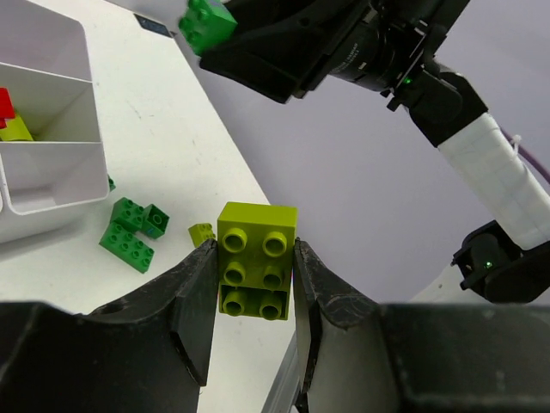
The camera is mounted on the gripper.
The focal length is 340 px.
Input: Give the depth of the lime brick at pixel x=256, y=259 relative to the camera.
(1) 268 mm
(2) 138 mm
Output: (2)
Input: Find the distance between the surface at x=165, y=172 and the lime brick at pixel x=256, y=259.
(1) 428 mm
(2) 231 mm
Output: (1)
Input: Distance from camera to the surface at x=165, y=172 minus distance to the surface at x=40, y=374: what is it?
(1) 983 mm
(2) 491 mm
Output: (2)
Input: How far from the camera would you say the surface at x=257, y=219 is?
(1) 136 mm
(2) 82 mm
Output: (1)
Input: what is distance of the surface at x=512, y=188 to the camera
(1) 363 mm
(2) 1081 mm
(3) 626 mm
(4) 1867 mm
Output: (1)
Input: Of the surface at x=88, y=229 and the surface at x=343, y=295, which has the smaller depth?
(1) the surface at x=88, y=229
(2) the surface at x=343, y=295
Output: (2)
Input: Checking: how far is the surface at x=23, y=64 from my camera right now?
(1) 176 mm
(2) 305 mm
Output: (2)
